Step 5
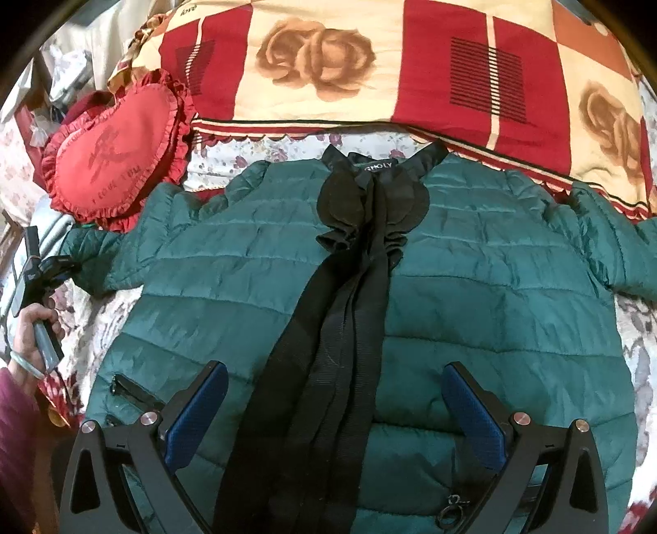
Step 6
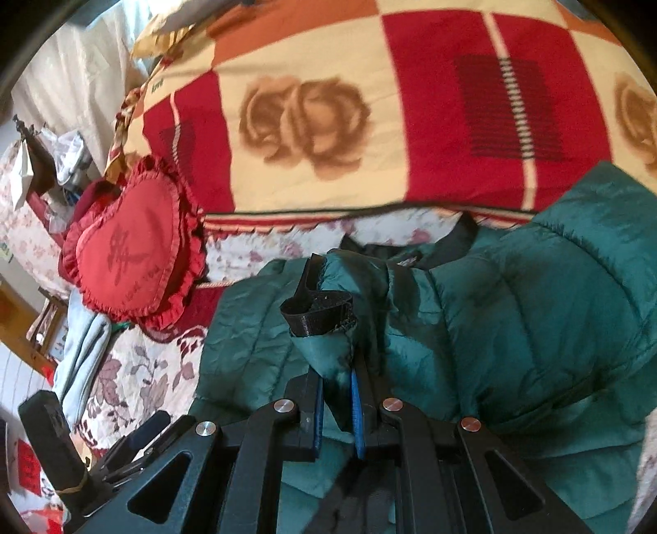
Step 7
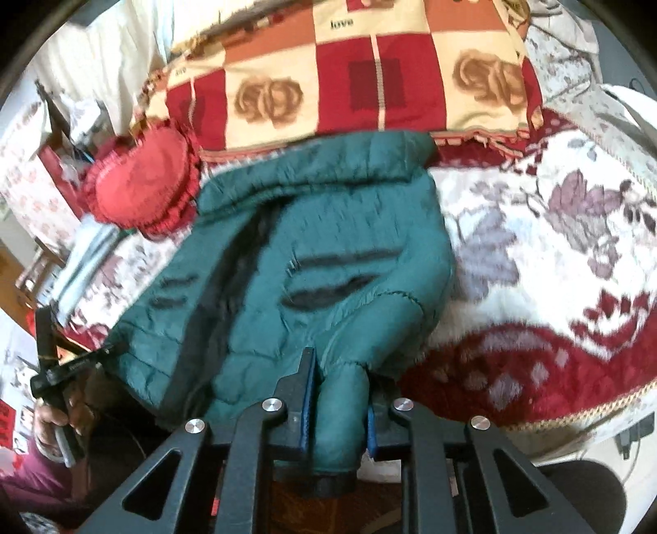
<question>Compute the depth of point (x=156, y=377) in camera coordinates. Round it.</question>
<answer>about 23 centimeters</answer>
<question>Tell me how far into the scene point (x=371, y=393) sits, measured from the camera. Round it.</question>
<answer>about 9 centimeters</answer>
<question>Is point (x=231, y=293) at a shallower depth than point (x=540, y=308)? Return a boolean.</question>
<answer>false</answer>
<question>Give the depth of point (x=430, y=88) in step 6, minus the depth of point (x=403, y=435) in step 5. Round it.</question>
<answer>10 centimeters</answer>
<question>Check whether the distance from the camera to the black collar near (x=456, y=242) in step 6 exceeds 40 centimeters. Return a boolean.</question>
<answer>false</answer>
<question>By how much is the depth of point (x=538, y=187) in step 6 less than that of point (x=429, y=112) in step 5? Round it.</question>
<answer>7 centimeters</answer>
